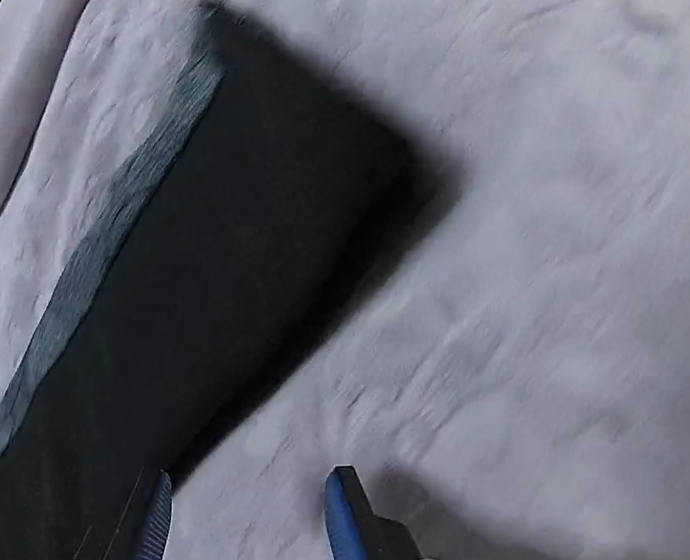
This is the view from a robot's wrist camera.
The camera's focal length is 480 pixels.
> what depth is the spot at pixel (x=494, y=209) at
[1] 3.1 in
[2] 5.0 in
2
> Estimate the camera's range to the spot at pixel (x=354, y=456).
[1] 9.3 in
[2] 5.5 in
[3] 3.2 in
[4] 15.9 in
2
> Estimate the true distance between the spot at pixel (x=475, y=284) and the lilac sheet seen at (x=533, y=264). Report lengths in inches.
0.7 in
